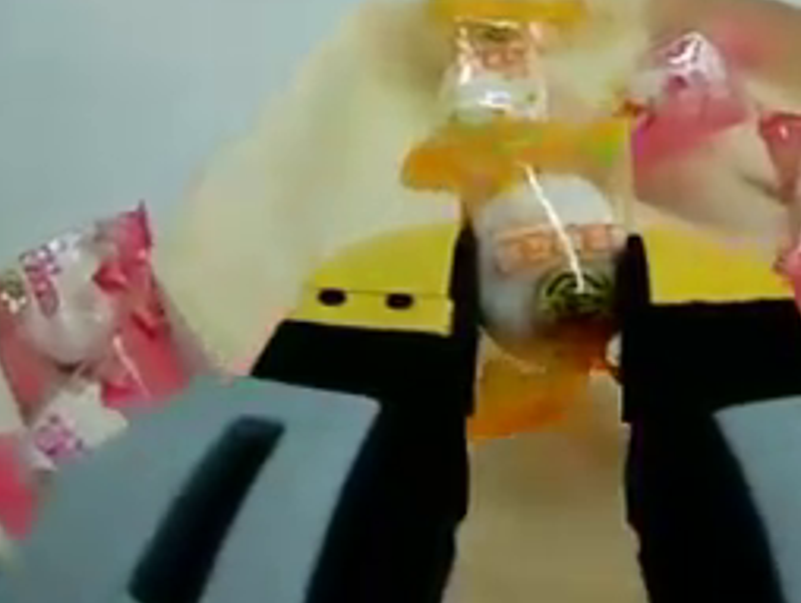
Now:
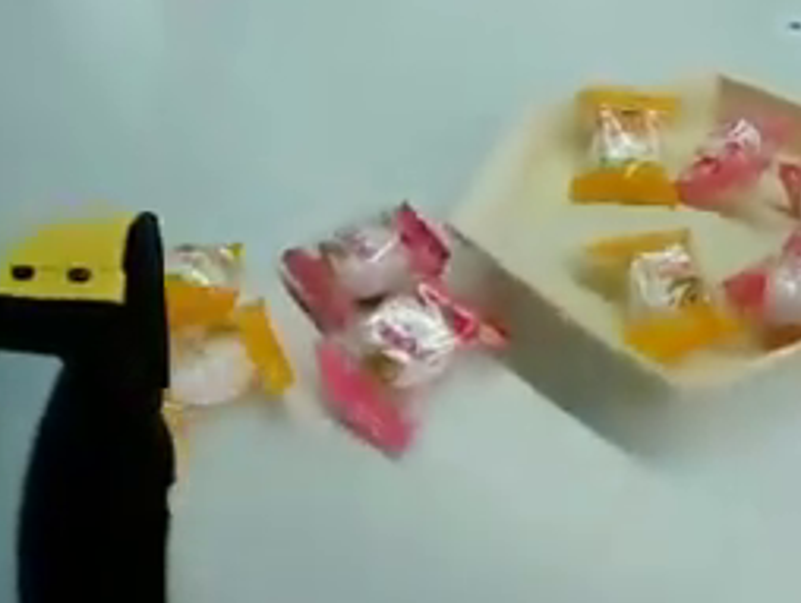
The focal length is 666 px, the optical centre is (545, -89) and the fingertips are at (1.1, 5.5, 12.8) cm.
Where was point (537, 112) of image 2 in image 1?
[358, 36]
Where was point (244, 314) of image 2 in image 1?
out of view
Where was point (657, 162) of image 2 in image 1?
[541, 118]
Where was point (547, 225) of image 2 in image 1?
[361, 233]
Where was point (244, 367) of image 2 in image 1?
out of view
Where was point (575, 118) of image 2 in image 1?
[419, 42]
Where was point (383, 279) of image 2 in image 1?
[80, 338]
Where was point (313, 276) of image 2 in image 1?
[0, 324]
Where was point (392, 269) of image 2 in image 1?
[89, 325]
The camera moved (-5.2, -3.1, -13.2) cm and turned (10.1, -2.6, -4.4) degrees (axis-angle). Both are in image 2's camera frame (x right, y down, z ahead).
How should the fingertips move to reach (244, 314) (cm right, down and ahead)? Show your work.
In image 1: out of view, so can't triangulate
Estimated depth ≈ 18.9 cm
Right of the camera ≈ -10.8 cm
Down from the camera ≈ 14.5 cm
Offset = (right, down, depth) - fingertips = (-10.8, 14.5, 18.9) - (1.1, 5.5, 12.8) = (-11.9, 9.0, 6.1) cm
If I closed now, would that point be between the fingertips? no
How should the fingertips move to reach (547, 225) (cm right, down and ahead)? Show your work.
In image 1: (361, 233)
Lens distortion: too large to triangulate
Estimated depth ≈ 27.6 cm
Right of the camera ≈ 0.1 cm
Down from the camera ≈ 14.1 cm
Offset = (right, down, depth) - fingertips = (0.1, 14.1, 27.6) - (1.1, 5.5, 12.8) = (-1.0, 8.6, 14.8) cm
If I closed now, would that point be between the fingertips? no
